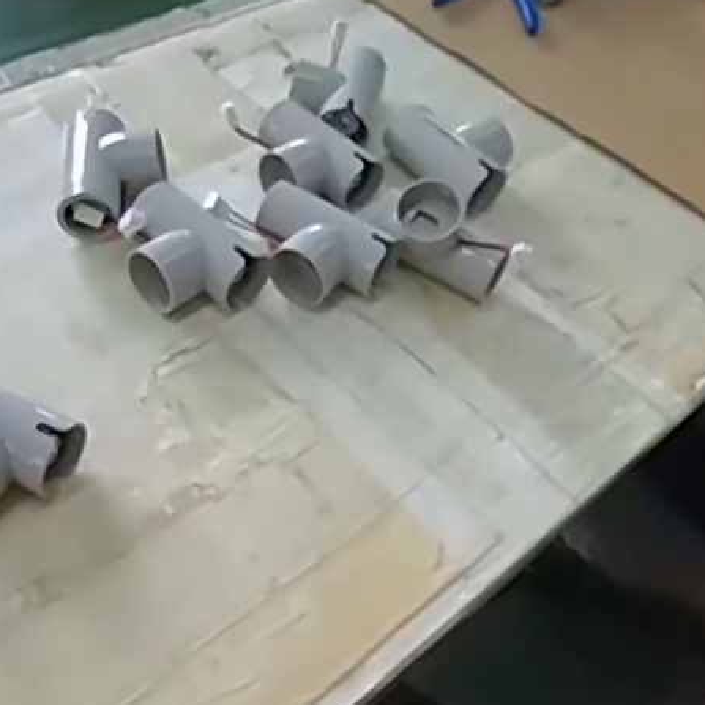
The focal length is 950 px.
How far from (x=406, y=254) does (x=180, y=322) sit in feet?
0.43

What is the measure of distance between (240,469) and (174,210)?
14.8 centimetres

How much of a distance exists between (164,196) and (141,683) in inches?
9.82

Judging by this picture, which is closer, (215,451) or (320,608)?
(320,608)

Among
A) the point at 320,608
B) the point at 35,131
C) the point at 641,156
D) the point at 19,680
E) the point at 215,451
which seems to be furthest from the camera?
the point at 641,156

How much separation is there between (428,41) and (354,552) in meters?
0.42

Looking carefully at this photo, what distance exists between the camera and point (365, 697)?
37.5cm

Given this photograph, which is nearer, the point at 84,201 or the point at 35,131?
the point at 84,201

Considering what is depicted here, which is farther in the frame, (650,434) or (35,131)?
(35,131)

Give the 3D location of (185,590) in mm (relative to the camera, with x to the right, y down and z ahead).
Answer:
(-69, 98, 388)

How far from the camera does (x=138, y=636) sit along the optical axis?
0.37 metres

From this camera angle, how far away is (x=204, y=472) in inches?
16.77

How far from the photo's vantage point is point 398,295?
20.47 inches

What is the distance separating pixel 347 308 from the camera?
506 millimetres

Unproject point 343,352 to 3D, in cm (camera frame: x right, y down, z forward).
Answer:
(-0.5, 0.0, 48.7)

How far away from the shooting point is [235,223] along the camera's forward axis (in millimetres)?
504

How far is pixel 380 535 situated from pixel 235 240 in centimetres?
16.9

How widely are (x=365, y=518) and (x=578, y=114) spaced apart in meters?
0.36

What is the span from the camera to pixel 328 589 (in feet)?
1.31

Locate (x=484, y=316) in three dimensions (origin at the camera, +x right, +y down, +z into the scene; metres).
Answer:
(0.072, -0.020, 0.518)

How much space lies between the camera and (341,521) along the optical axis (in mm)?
421

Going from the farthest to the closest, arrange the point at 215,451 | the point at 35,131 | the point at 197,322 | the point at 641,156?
the point at 641,156
the point at 35,131
the point at 197,322
the point at 215,451

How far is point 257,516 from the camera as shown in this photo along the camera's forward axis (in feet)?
1.36
